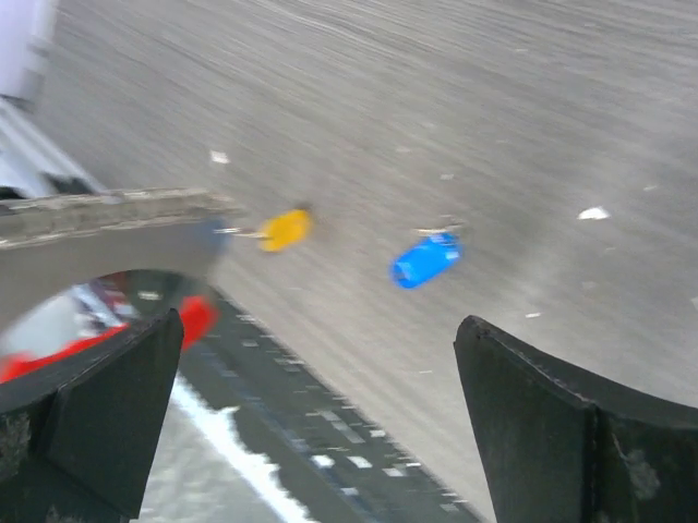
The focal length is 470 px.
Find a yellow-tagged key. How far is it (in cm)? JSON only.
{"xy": [286, 229], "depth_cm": 33.6}
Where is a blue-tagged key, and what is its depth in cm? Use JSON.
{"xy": [425, 259], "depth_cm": 29.2}
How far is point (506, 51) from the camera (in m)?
0.261
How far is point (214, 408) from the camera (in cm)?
42.3
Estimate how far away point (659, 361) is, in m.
0.234
